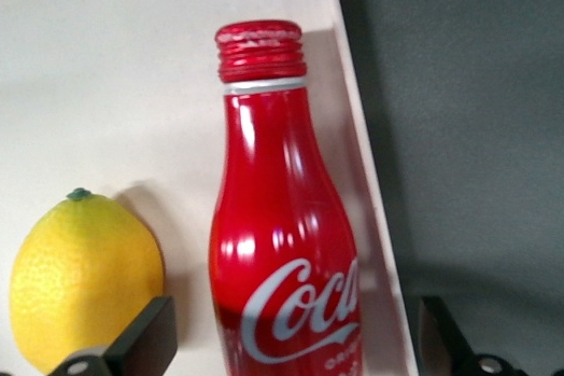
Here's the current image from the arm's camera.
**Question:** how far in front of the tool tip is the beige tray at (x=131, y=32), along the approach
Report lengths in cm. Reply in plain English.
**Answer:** For the fingertips to be even with the beige tray at (x=131, y=32), the arm must advance 4 cm.

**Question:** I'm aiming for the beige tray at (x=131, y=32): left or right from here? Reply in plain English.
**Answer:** Horizontally, the beige tray at (x=131, y=32) is offset from the gripper to the left.

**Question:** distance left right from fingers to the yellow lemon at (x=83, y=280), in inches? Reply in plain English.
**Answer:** The arm's lateral step to align the jaws with the yellow lemon at (x=83, y=280) is 3 in left.

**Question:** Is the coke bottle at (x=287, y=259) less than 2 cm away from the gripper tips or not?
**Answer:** nope

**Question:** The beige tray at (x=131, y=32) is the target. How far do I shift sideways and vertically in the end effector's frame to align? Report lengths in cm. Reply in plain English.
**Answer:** The alignment correction needed for the beige tray at (x=131, y=32) in the gripper's frame is 7 cm left and 11 cm up.

